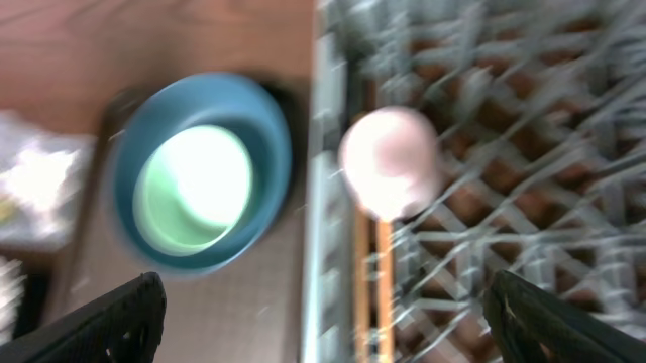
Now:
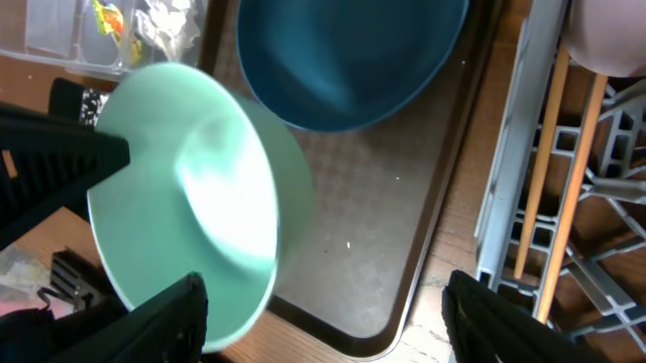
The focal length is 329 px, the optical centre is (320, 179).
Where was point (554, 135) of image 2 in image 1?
[364, 265]
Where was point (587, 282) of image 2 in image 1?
out of view
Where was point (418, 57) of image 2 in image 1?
[263, 209]
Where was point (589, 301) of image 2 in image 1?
out of view
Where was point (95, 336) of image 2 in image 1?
on the gripper
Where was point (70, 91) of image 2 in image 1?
out of view
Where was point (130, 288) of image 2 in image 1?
out of view
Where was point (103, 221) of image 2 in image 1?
out of view
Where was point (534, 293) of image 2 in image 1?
out of view
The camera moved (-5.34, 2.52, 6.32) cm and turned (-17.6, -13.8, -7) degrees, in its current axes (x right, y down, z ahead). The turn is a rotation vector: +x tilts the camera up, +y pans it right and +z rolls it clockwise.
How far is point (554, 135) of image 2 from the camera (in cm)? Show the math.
Match in image 1: (364, 265)
Lens distortion: small
Corrected for the turn = (364, 265) rotated by (17.6, 13.8, 7) degrees = (441, 174)
Parallax in x = 441 − 554 = -113 px
Pixels from centre = 441 − 320 = 121 px
Depth = (focal length × move right − pixels from centre × move ahead) / parallax = (329 × (-5.34) − 121 × 6.32) / (-113) = (-1756.86 − 764.72) / (-113) = -2521.58 / (-113) = 22.3 cm
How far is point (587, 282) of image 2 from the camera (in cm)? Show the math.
Match in image 1: out of view, so can't triangulate
Depth ≈ 17.8 cm
